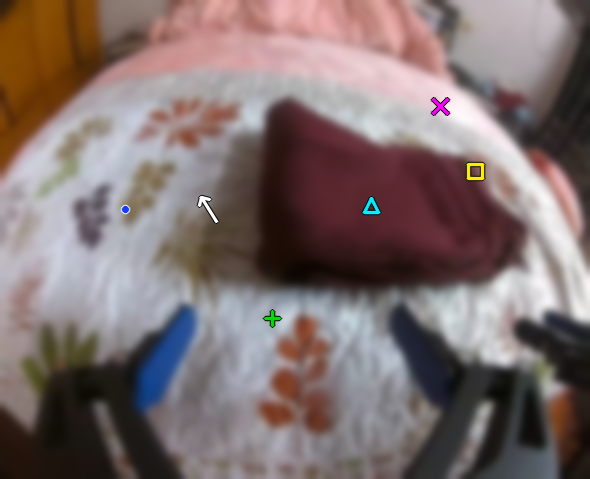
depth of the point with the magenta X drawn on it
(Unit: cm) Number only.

57.7

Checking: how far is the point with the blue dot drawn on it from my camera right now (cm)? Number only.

21.7

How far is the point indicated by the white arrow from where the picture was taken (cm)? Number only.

23.9

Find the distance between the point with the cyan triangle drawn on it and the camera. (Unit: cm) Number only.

17.6

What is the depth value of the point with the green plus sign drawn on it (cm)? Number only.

19.2

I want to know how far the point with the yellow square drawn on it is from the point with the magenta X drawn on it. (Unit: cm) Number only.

49.6

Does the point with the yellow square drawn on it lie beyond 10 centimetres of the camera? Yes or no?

Yes

